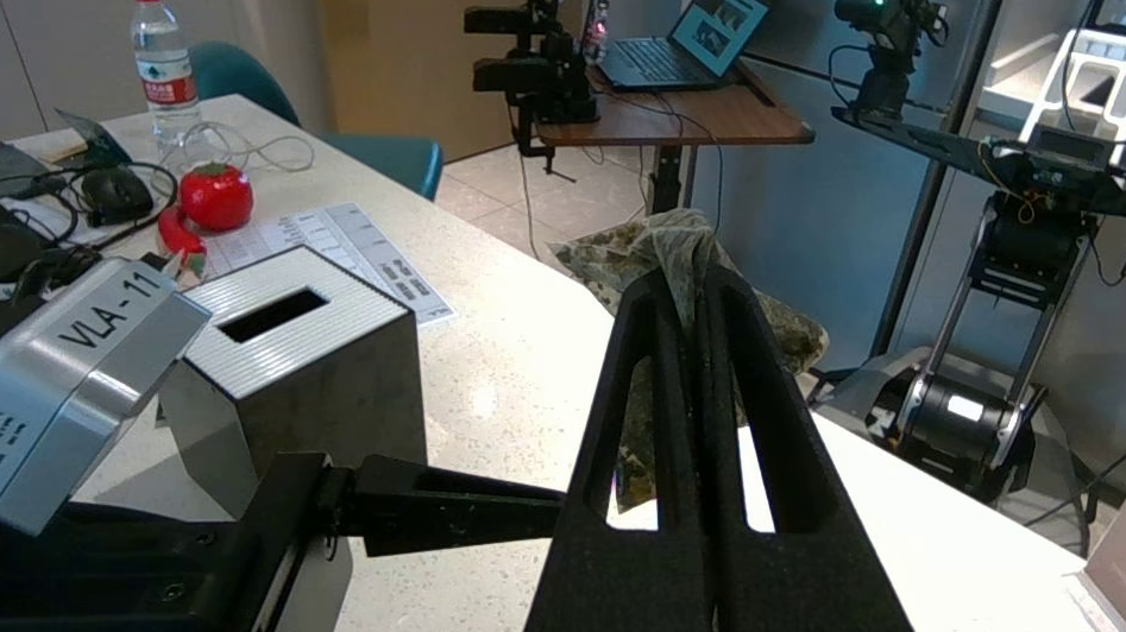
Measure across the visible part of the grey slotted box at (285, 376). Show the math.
True span ≈ 19.4 cm
Edge pixels: (163, 414), (417, 337)
Span in pixels = √((417 − 163)² + (414 − 337)²) = 265 px
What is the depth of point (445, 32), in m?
2.865
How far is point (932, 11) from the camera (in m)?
1.285
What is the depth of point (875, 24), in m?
1.122
